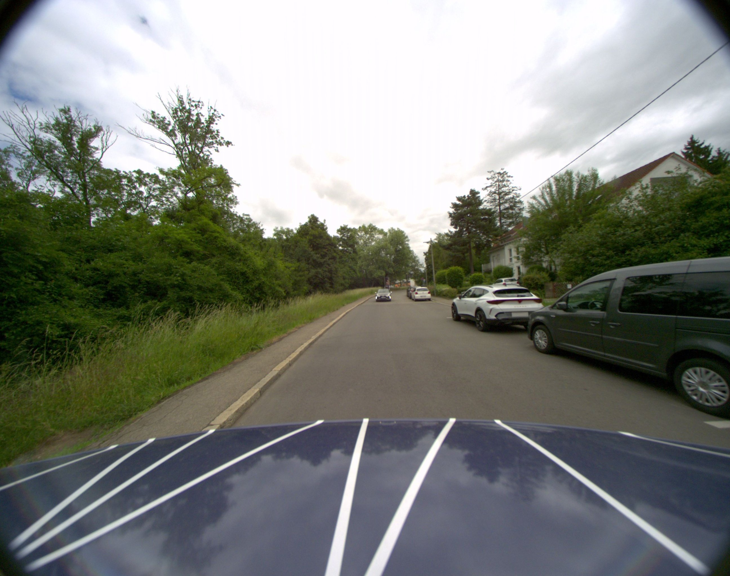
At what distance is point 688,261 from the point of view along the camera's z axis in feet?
24.2

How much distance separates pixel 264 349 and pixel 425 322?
6773mm

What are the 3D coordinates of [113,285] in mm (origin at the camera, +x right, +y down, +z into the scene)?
(-8308, -185, 8426)

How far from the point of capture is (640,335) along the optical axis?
348 cm

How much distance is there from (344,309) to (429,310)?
22.2 ft

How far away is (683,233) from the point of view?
845cm

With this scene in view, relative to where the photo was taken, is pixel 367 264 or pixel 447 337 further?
pixel 367 264

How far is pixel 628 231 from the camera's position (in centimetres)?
949

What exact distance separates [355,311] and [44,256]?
13.8m

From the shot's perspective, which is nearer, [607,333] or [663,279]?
[663,279]

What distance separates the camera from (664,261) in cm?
811

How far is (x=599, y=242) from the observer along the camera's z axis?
982cm

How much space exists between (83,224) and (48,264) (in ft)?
22.9

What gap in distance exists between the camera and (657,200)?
32.6 feet

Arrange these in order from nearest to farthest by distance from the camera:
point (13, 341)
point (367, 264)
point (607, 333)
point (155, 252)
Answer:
point (607, 333), point (13, 341), point (155, 252), point (367, 264)

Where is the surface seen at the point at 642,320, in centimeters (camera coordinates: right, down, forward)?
(376, 41, 349)

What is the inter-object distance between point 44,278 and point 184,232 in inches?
256

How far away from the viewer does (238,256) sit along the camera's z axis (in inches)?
515

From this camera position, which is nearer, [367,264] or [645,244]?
[645,244]

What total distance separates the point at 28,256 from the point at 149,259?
4197mm

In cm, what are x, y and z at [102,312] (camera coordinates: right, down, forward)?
(-854, 71, 828)

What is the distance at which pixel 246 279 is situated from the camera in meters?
13.1

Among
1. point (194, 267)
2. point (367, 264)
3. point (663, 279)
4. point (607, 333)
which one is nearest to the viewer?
point (663, 279)
